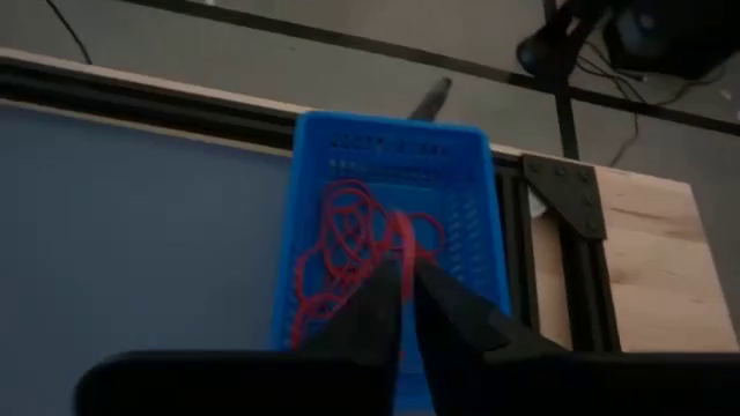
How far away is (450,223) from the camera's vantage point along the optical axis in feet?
0.830

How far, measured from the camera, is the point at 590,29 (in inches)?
56.79

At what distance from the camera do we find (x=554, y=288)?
0.859 feet

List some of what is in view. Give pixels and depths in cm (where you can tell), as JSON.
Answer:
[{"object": "blue basket", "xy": [348, 151], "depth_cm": 24.0}, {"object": "red rubber band", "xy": [401, 236]}]

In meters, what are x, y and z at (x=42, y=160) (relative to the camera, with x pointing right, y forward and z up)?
(-0.209, 0.235, 0.032)

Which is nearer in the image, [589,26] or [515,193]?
[515,193]

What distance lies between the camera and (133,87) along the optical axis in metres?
0.254

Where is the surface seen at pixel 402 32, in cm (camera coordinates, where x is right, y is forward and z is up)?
(12.2, 154.3, 73.3)

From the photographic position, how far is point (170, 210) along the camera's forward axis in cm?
23.7

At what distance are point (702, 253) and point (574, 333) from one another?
15.2cm

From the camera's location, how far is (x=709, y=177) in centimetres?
152.7

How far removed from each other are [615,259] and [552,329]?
0.086 metres

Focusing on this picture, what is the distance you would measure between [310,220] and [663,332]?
10.32 inches

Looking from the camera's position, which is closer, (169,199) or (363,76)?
(169,199)

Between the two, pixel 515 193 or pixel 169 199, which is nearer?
pixel 169 199

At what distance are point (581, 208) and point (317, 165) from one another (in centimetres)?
18.9

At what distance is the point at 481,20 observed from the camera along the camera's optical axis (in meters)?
1.661

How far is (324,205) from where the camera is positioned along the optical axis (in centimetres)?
24.9
